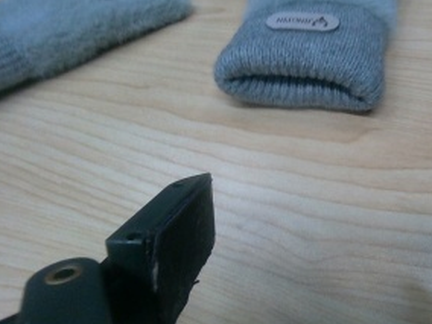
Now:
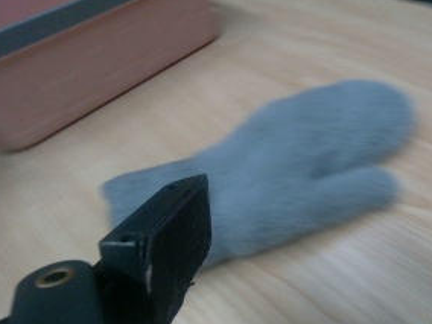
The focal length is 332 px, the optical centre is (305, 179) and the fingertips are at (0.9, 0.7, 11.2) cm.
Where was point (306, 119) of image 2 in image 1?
out of view
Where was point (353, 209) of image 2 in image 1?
[147, 19]
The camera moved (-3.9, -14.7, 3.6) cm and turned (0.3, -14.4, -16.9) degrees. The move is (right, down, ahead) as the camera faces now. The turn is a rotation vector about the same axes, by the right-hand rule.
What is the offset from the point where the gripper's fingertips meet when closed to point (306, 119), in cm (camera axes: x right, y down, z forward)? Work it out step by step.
Same point in image 1: out of view, so can't triangulate
Estimated depth ≈ 23.5 cm
Right of the camera = (x - centre x) · depth / focal length = (306 - 305) · 23.5 / 332 = 0.1 cm
Down from the camera = (y - centre y) · depth / focal length = (119 - 179) · 23.5 / 332 = -4.2 cm
From the fingertips = (right, down, depth) - fingertips = (0.1, -4.2, 23.5) - (0.9, 0.7, 11.2) = (-0.8, -4.9, 12.3) cm
Between the fingers? no
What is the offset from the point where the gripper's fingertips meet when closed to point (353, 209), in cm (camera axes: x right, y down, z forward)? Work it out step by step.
Same point in image 1: (147, 19)
Lens distortion: small
With the camera's turn undone = (147, 19) rotated by (-0.3, 14.4, 16.9) degrees = (287, 7)
Shift in y = 7 - 209 = -202 px
Pixels from centre = 7 - 179 = -172 px
Depth = (focal length · move down - pixels from centre · move ahead) / shift = (332 · (-14.7) - (-172) · 3.6) / (-202) = (-4880.4 - (-619.2)) / (-202) = -4261.2 / (-202) = 21.1 cm
Right of the camera = (x - centre x) · depth / focal length = (353 - 305) · 21.1 / 332 = 3.1 cm
Down from the camera = (y - centre y) · depth / focal length = (209 - 179) · 21.1 / 332 = 1.9 cm
From the fingertips = (right, down, depth) - fingertips = (3.1, 1.9, 21.1) - (0.9, 0.7, 11.2) = (2.2, 1.2, 9.9) cm
Between the fingers? no
